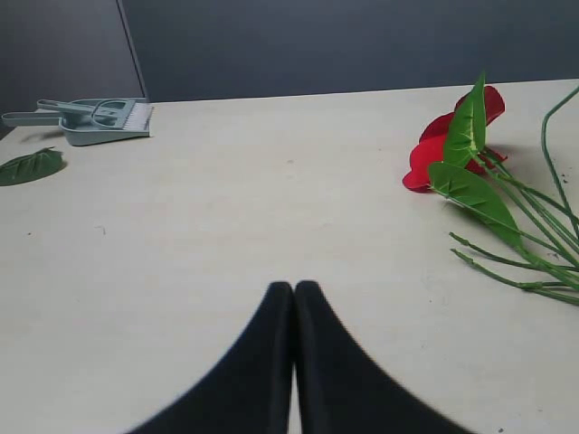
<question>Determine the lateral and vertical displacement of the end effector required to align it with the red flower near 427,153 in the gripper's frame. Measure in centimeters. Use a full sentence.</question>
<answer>To center the red flower near 427,153 on the tool axis, the gripper moves 13.6 centimeters to the right and 4.2 centimeters down.</answer>
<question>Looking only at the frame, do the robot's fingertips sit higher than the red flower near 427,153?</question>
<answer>No.</answer>
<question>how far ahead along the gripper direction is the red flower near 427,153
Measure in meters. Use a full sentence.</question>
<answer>The red flower near 427,153 lies ahead of the gripper tips, along the gripper axis, by 0.326 meters.</answer>
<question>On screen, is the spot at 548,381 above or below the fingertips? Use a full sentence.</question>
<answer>In the photo, the spot at 548,381 is below the fingertips.</answer>
